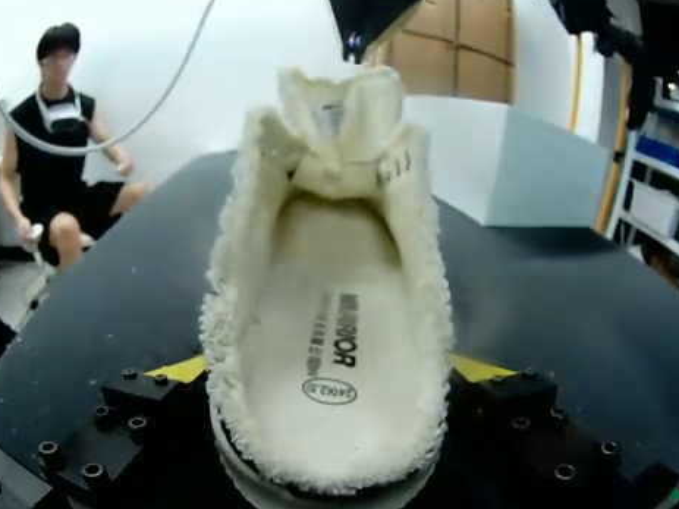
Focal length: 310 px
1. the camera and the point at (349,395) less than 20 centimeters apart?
yes
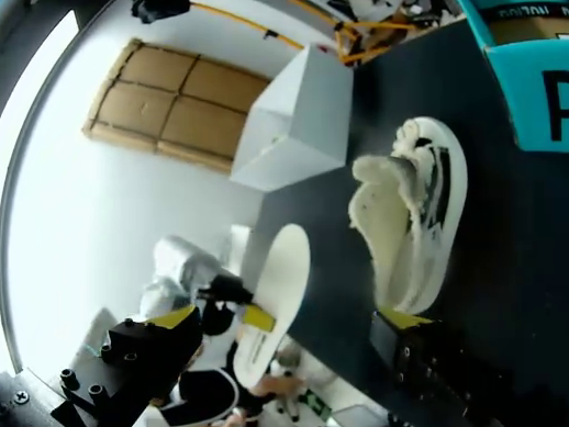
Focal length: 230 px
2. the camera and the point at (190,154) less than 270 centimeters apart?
yes
